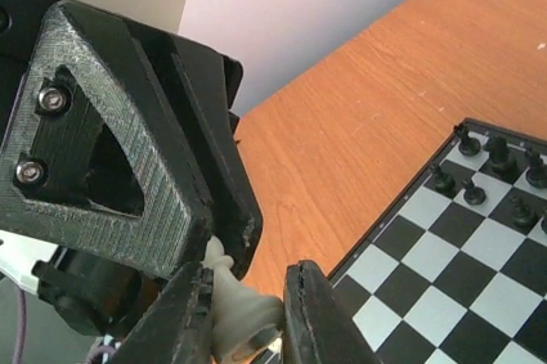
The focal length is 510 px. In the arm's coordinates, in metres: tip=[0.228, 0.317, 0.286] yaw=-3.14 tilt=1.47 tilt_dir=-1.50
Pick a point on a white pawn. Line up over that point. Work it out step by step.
White pawn: pixel (247, 318)
Where the gripper would land: (253, 281)
Gap right in the image ≈ 0.002 m
Gap up in the image ≈ -0.010 m
Image right, in the arm's axes = (cos(yaw), sin(yaw)) = (cos(-3.14), sin(-3.14)) = (-1.000, -0.002)
Image up, in the arm's axes = (-sin(yaw), cos(yaw)) = (0.002, -1.000)
Move = gap right × image right + gap up × image up = 0.002 × (-1.000, -0.002) + (-0.010) × (0.002, -1.000) = (-0.002, 0.010) m
Target = tip + move = (0.228, 0.317) + (-0.002, 0.010) = (0.226, 0.327) m
Distance to move = √((-0.002)² + 0.010²) = 0.010 m
Lined up before moving (within 0.02 m)? 0.010 < 0.02, so yes
